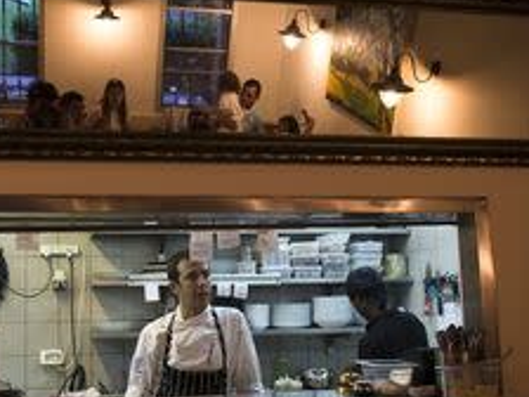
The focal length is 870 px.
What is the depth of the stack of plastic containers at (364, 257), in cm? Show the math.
Edges: (349, 255), (383, 255)
True size ≈ 16.4 cm
Size in the image = 383 - 349 = 34 px
Distance from the camera = focal length * true size / size in the image = 870 * 16.4 / 34 = 419.6 cm
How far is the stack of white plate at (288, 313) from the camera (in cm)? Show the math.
Edges: (270, 315), (311, 315)
True size ≈ 20.0 cm
Size in the image = 311 - 270 = 41 px
Distance from the camera = focal length * true size / size in the image = 870 * 20.0 / 41 = 424.4 cm
